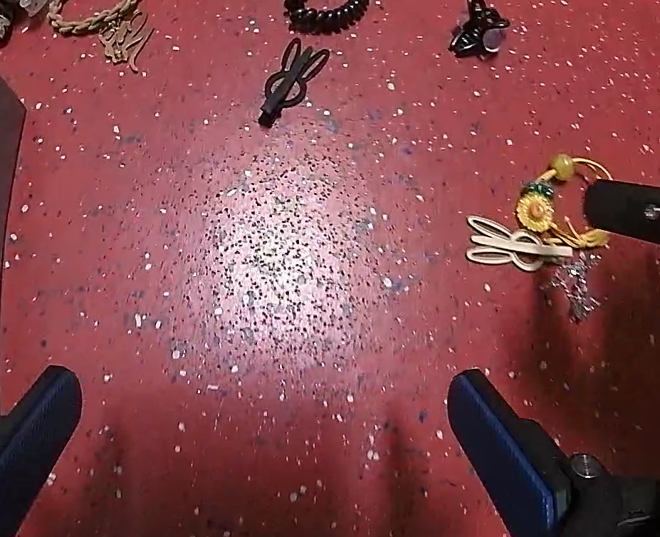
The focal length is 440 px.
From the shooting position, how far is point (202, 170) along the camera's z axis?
0.593 ft

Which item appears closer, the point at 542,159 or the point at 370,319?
the point at 370,319

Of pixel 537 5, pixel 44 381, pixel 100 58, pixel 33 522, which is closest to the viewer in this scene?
pixel 44 381

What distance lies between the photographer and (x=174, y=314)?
165mm

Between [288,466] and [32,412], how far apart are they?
4.16 inches

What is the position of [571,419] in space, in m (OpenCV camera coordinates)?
(0.118, 0.072, 0.181)

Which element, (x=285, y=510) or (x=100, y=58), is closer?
(x=285, y=510)

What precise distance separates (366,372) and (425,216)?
7.2 centimetres

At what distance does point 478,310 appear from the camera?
18.5cm

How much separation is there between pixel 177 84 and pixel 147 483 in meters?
0.18

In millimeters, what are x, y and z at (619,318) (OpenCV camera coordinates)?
(155, 28, 197)

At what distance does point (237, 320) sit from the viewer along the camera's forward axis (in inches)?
6.64

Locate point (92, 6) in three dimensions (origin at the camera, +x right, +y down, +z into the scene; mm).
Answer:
(-132, -152, 194)

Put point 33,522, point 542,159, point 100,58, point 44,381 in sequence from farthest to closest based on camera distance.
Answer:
point 542,159 → point 100,58 → point 33,522 → point 44,381

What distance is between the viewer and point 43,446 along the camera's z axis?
3.02 inches

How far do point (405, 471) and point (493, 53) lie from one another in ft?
0.73

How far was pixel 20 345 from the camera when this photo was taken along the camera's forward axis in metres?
0.15

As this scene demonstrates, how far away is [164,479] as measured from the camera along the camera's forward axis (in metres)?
0.15

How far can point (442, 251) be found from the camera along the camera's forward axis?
0.19 meters

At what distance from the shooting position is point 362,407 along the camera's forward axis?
16.8cm

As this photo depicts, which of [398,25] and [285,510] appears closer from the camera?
[285,510]

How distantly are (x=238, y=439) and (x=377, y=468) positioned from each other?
0.06 meters

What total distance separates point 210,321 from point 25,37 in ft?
0.66
